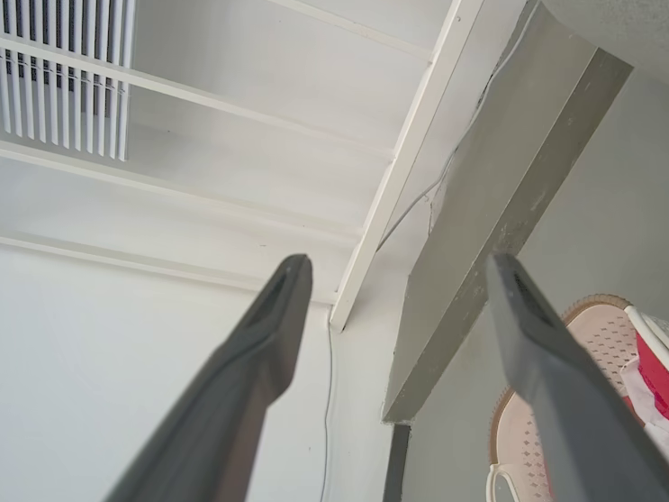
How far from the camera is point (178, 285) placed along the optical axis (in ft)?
3.35

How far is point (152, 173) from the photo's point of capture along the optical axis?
1024mm

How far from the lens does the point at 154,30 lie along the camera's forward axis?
0.92 m

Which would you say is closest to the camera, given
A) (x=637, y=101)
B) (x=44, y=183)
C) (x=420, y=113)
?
(x=637, y=101)

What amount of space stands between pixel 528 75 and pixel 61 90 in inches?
32.52

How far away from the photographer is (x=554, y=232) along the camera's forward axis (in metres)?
0.70

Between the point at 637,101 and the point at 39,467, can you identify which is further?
the point at 39,467

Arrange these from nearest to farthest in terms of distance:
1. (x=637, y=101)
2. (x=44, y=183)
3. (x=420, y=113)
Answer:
(x=637, y=101)
(x=420, y=113)
(x=44, y=183)

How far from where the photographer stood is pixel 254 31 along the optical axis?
927 mm

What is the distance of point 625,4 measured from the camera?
0.23 metres

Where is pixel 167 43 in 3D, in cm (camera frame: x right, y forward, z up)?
(-34.6, 93.7, 43.3)

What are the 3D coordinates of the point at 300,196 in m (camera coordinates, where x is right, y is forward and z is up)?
(-0.079, 1.101, 0.134)

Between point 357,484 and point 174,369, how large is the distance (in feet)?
1.63

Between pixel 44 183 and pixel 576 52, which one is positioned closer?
pixel 576 52

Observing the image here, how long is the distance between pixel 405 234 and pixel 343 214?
6.78 inches

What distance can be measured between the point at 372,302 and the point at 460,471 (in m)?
0.43

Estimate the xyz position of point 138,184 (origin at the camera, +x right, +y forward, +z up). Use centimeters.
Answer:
(-35.7, 85.0, 12.4)

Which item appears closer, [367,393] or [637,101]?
[637,101]

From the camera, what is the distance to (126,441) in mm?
965

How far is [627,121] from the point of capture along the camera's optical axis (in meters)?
0.58

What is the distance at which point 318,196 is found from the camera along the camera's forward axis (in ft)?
3.65

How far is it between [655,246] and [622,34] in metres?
0.34

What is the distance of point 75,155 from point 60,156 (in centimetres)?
10.2
